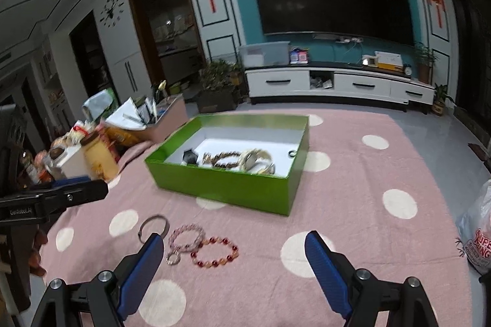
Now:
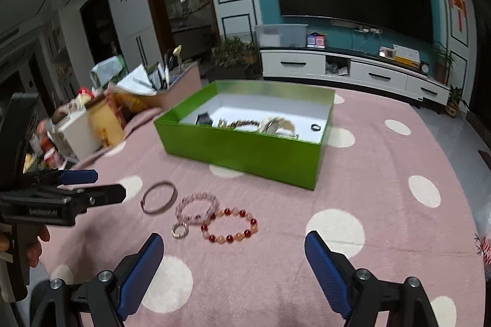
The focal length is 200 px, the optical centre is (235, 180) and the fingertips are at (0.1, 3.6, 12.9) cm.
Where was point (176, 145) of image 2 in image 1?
[166, 180]
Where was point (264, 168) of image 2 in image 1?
[244, 199]
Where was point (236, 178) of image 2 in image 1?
[220, 209]
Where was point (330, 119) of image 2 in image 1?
[306, 145]
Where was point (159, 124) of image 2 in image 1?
[149, 163]
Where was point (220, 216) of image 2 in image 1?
[206, 244]
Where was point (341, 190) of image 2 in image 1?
[315, 213]
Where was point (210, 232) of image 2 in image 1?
[198, 259]
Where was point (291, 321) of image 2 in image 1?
out of view
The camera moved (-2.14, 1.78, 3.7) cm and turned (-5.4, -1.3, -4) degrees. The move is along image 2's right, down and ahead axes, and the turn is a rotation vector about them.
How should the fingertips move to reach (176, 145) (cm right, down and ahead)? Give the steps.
Match in image 1: (166, 180)
Lens distortion: too large to triangulate
Estimated depth ≈ 32.9 cm
Right of the camera ≈ -10.1 cm
Down from the camera ≈ -6.1 cm
Offset = (right, down, depth) - fingertips = (-10.1, -6.1, 32.9) - (0.1, 3.6, 12.9) = (-10.2, -9.7, 20.0) cm
Would the fingertips close on that exact spot? no
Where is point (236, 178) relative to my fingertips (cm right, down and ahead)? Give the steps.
Match in image 1: (220, 209)
Lens distortion: small
With the camera's turn undone = (220, 209) rotated by (5.4, 1.3, 4) degrees = (223, 189)
Disparity in x = 223 - 236 = -13 px
Pixels from centre = 223 - 235 = -12 px
Depth = (focal length · move right - pixels from centre · move ahead) / disparity = (200 · (-2.14) - (-12) · 3.7) / (-13) = (-428 - (-44.4)) / (-13) = -383.6 / (-13) = 29.5 cm
Right of the camera = (x - centre x) · depth / focal length = (236 - 235) · 29.5 / 200 = 0.1 cm
Down from the camera = (y - centre y) · depth / focal length = (178 - 180) · 29.5 / 200 = -0.3 cm
Offset = (right, down, depth) - fingertips = (0.1, -0.3, 29.5) - (0.1, 3.6, 12.9) = (0.0, -3.9, 16.6) cm
Would the fingertips close on that exact spot? no
